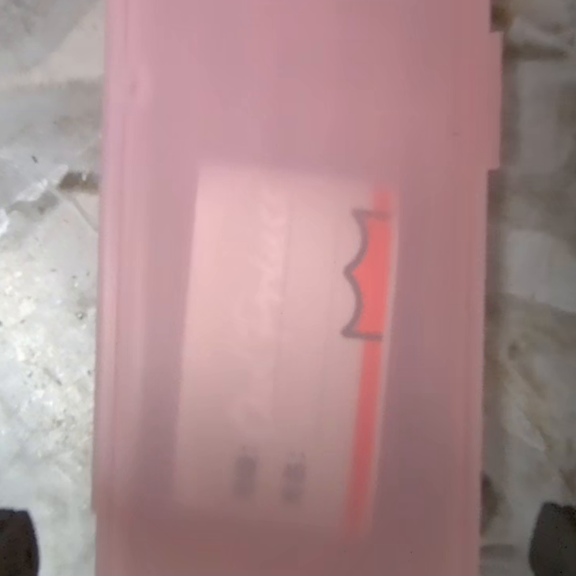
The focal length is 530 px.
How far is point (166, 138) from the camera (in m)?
0.12
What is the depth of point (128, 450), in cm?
11.4
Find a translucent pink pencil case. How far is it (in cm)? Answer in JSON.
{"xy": [301, 95], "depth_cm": 11.6}
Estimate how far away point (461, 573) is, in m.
0.12
